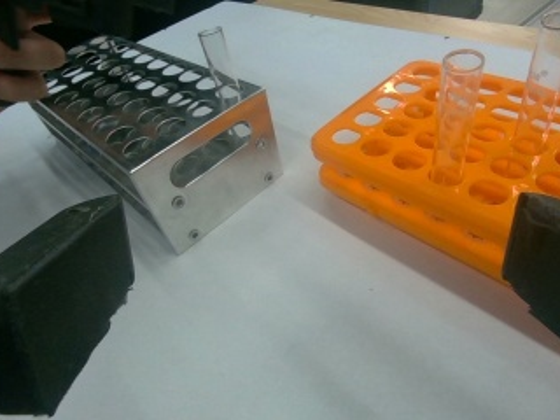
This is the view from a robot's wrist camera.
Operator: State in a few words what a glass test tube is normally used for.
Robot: Holding small liquid samples
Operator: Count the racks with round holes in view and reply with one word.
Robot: Two
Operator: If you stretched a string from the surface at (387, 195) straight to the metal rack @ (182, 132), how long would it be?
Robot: approx. 4.9 inches
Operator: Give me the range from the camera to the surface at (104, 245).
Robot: approx. 3.0 inches
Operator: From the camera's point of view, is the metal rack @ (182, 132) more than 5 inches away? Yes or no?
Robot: yes
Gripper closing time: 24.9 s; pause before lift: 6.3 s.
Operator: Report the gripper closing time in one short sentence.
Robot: The gripper closing time is 24.9 s.
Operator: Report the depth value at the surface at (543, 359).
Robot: approx. 6.7 inches
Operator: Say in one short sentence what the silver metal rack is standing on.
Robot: The silver metal rack is standing on a white surface.
